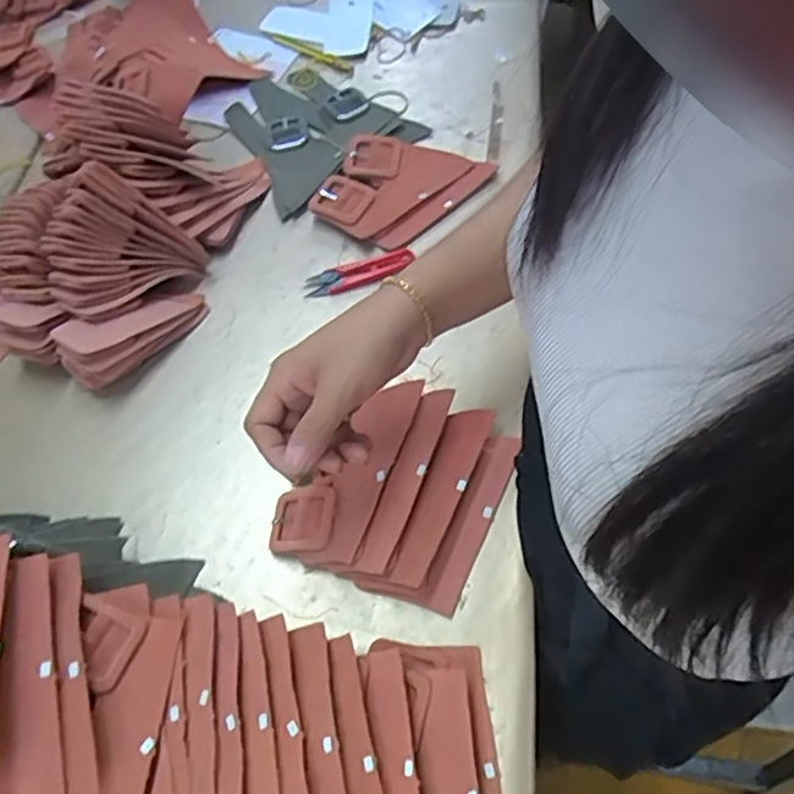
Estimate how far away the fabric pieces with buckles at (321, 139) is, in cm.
70.6
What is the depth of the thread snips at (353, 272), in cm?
61.0
